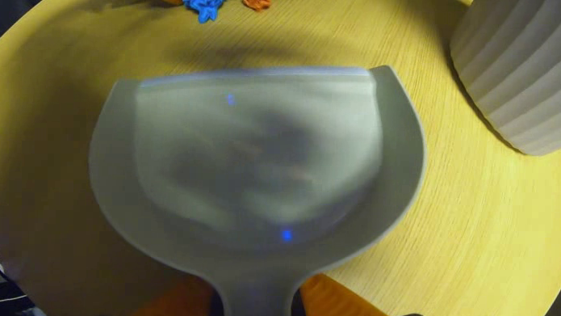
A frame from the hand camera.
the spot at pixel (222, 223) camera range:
15 cm.
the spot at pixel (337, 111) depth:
17 cm.
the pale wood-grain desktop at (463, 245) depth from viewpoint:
16 cm.
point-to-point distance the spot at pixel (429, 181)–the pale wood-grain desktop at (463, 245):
7 cm.
